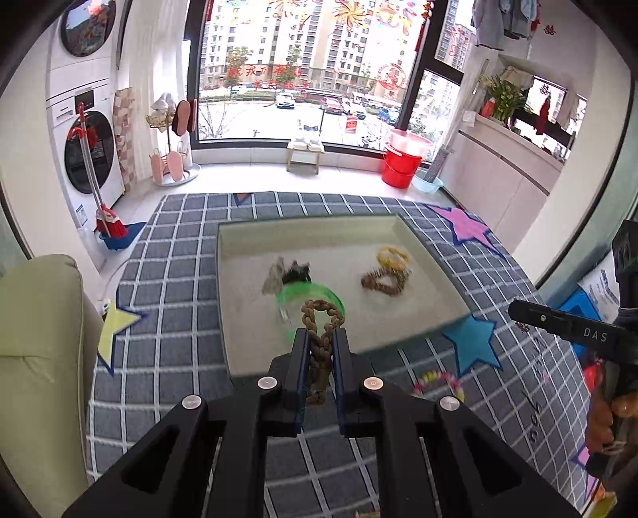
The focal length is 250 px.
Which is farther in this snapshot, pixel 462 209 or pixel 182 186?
pixel 462 209

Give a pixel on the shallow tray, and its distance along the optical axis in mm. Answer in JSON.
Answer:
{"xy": [239, 319], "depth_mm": 247}

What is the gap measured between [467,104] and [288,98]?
152.0 centimetres

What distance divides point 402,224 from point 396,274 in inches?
4.54

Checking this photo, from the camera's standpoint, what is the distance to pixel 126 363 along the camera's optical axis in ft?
0.598

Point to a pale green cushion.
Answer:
(36, 359)

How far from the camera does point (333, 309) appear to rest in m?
0.142

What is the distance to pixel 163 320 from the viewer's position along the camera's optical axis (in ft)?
0.747

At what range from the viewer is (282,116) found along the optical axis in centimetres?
166.6

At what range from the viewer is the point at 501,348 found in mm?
273

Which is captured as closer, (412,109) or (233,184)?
(233,184)

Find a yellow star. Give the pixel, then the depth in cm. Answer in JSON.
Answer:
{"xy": [116, 327], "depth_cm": 20.4}

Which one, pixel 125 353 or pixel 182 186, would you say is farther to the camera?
pixel 182 186

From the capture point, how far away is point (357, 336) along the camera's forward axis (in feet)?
0.845

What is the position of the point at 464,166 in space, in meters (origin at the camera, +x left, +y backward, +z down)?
(-1.221, -1.699, -0.905)

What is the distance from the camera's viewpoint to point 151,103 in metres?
1.070

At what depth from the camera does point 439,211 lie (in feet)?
1.687

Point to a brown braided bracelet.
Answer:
[321, 319]

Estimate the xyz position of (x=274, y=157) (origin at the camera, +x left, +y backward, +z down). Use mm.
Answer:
(379, -1826, -940)

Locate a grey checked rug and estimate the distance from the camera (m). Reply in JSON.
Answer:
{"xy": [168, 359], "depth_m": 0.200}

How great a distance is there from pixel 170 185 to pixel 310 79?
1.305m

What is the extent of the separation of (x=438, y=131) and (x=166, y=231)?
2.394 m

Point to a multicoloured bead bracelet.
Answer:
(439, 383)
